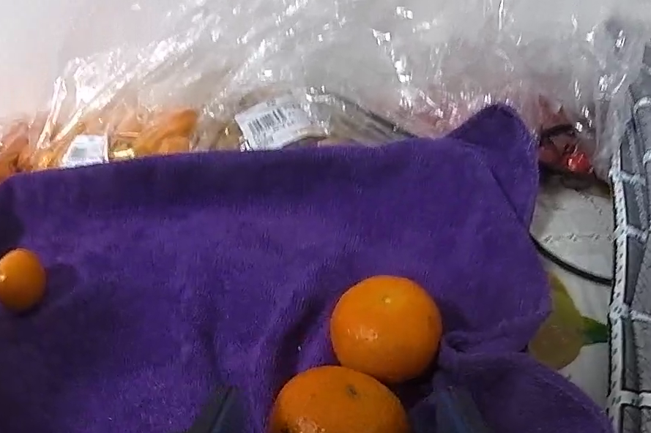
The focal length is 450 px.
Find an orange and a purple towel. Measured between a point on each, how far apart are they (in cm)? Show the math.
Orange: at (387, 329), depth ≈ 14.9 cm
Purple towel: at (198, 238), depth ≈ 23.9 cm
Difference in the image plane ≈ 10.1 cm
Depth difference = 23.9 - 14.9 = 9.0 cm
Straight-line distance = sqrt(difference in the image plane^2 + depth difference^2) = sqrt(10.1^2 + 9.0^2) = 13.5 cm
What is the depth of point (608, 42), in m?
0.17
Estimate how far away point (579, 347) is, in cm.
17.2
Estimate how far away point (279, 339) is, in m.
0.17
